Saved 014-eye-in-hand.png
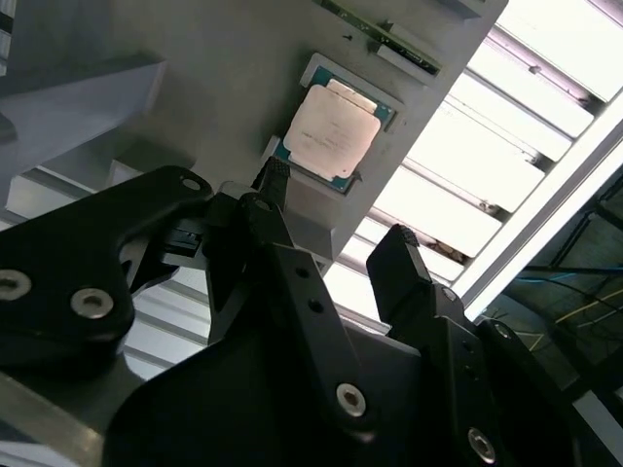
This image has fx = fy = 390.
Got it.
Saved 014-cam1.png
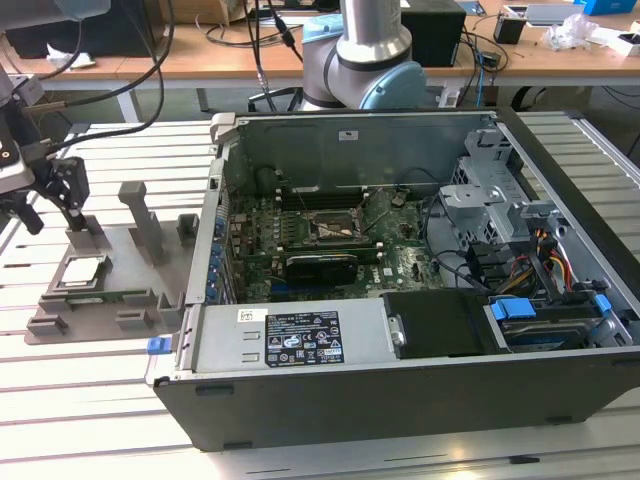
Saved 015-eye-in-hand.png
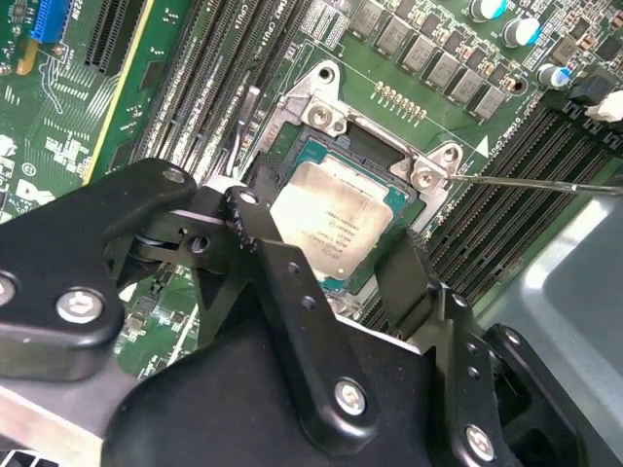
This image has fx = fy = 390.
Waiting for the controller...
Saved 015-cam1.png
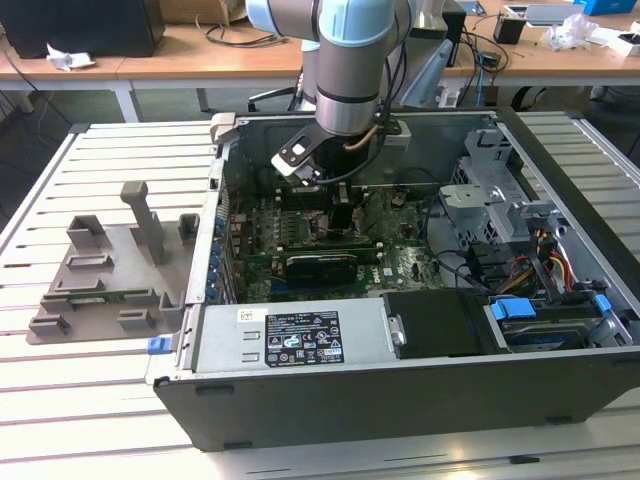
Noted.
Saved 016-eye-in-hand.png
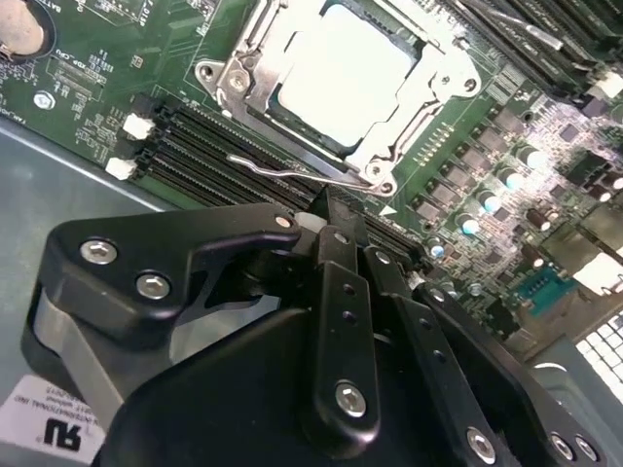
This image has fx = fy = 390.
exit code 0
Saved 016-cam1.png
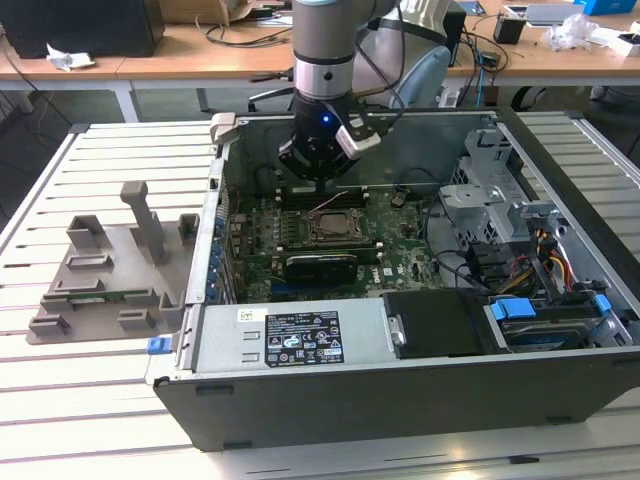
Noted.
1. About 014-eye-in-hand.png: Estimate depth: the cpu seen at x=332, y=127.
20.6 centimetres
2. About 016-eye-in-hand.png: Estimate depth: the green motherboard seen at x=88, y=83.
15.9 centimetres
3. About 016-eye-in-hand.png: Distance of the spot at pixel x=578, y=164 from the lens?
18.3 centimetres
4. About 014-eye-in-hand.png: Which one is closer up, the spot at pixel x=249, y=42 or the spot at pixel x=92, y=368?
the spot at pixel x=92, y=368
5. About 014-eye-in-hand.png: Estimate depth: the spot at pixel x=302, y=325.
7.4 centimetres
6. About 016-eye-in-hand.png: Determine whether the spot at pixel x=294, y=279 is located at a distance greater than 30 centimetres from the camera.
nope
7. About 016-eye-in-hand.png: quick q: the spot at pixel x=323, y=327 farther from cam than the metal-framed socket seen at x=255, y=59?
nope
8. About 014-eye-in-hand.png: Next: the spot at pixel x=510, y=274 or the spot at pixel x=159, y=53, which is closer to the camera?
the spot at pixel x=159, y=53
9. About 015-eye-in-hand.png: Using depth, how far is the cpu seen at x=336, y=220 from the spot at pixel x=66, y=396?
11.1 centimetres
